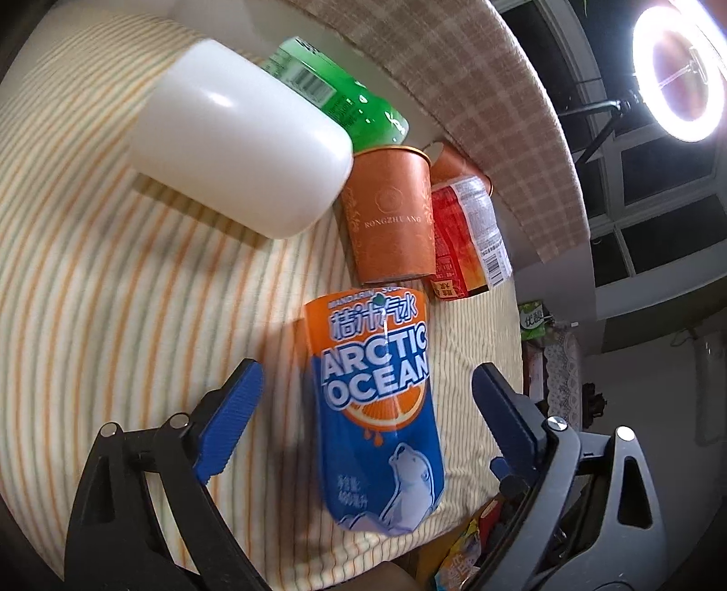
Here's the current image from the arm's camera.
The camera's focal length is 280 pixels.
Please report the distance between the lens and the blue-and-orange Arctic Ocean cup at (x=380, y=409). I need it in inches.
4.4 in.
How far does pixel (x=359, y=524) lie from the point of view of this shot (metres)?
0.095 m.
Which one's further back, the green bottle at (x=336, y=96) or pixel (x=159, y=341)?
The green bottle at (x=336, y=96).
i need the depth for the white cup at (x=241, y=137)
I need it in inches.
3.5 in.
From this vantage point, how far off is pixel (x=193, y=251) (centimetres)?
12.3 cm.
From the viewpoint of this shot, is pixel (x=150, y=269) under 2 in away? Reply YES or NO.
NO.
